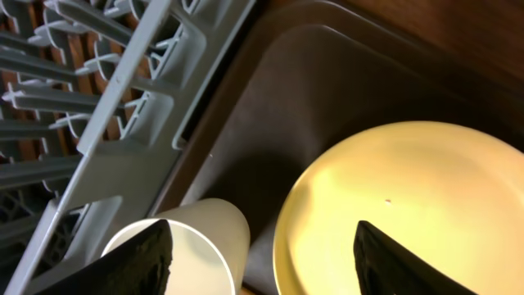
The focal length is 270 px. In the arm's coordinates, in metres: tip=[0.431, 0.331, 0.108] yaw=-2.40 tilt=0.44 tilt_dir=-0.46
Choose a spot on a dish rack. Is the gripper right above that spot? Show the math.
Dish rack: pixel (102, 179)
Where the gripper would land: (284, 189)
Error right in the picture ≈ -0.089 m
Error up in the picture ≈ 0.017 m
Picture right, in the arm's axes = (cos(yaw), sin(yaw)) = (cos(-2.40), sin(-2.40)) = (-0.737, -0.675)
Picture up, in the arm's axes = (-sin(yaw), cos(yaw)) = (0.675, -0.737)
Move = error right · picture right + error up · picture up = -0.089 · (-0.737, -0.675) + 0.017 · (0.675, -0.737) = (0.077, 0.048) m
Target = tip + move = (0.431, 0.331) + (0.077, 0.048) = (0.508, 0.379) m
Length of the move = √(0.077² + 0.048²) = 0.091 m
Lined up (within 0.02 m)? 0.091 ≥ 0.02, so no
